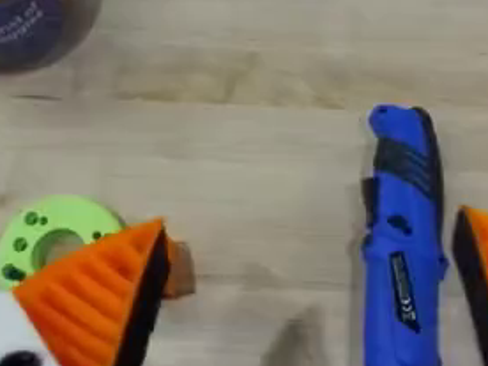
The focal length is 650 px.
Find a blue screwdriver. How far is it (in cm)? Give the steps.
Location: (404, 190)
Endpoints: (367, 279), (443, 276)
Span in the image = √((443 − 367)² + (279 − 276)²) = 76 px
True span ≈ 5.0 cm
Distance = focal length × true span / span in the image = 650 × 5.0 / 76 = 42.8 cm
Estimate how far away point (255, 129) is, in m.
0.485
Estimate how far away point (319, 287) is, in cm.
44.7
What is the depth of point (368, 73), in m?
0.497
